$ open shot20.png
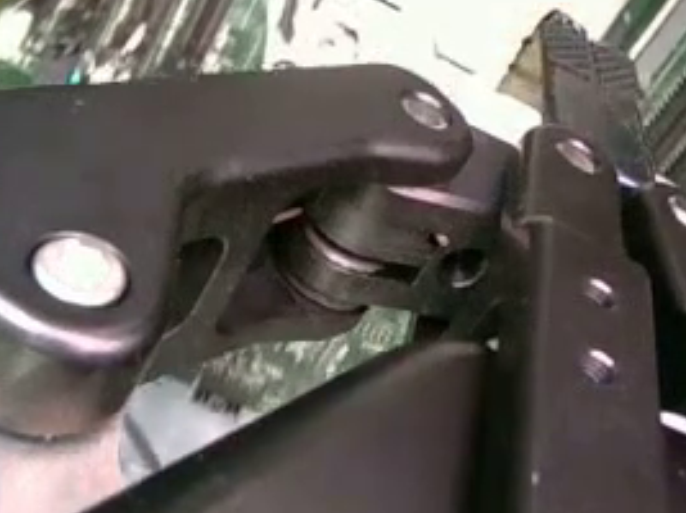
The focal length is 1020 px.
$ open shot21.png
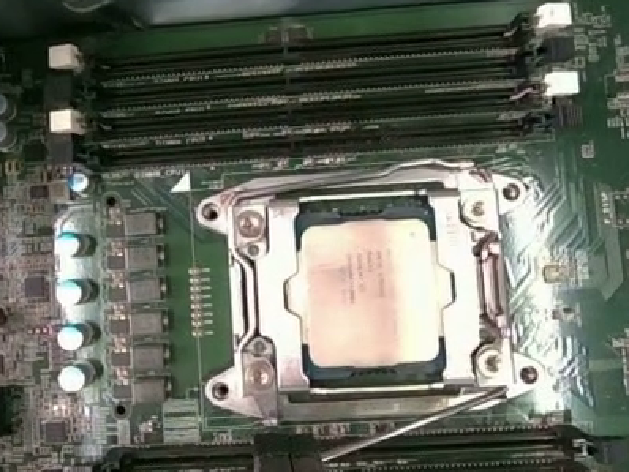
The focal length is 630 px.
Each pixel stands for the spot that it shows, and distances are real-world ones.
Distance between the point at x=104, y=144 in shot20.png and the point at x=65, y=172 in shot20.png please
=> 0.6 cm
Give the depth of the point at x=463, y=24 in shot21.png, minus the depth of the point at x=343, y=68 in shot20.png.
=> 9.1 cm
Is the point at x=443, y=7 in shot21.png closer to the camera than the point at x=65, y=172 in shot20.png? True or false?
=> false
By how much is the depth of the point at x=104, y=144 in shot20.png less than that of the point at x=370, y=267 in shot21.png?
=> 10.6 cm
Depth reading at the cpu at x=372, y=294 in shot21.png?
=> 19.1 cm
